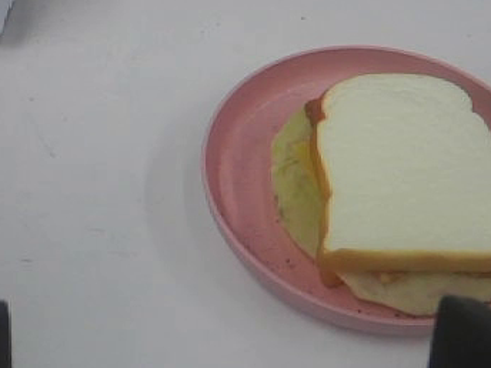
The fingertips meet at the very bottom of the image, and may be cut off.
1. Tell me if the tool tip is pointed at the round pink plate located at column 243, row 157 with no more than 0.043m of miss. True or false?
false
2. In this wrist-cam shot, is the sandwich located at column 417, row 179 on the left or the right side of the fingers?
right
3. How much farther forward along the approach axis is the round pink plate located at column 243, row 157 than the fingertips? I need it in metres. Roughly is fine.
Roughly 0.31m.
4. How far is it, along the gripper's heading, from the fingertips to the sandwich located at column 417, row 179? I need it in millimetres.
Roughly 249mm.
